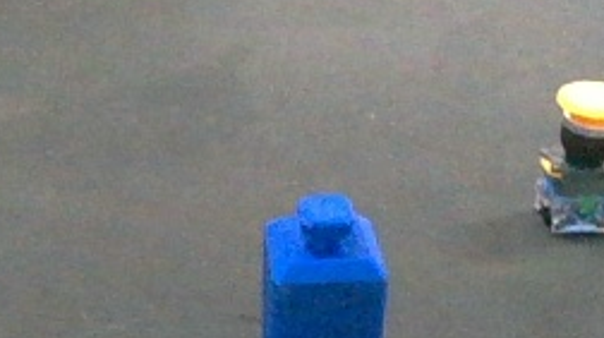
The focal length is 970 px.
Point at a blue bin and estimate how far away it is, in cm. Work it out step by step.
Location: (324, 269)
Edges: (264, 305), (384, 305)
Span in the image = 384 - 264 = 120 px
True span ≈ 4.7 cm
Depth = focal length × true span / span in the image = 970 × 4.7 / 120 = 38.0 cm
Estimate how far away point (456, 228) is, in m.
0.541
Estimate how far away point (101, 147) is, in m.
0.638
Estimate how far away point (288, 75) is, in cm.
74.4
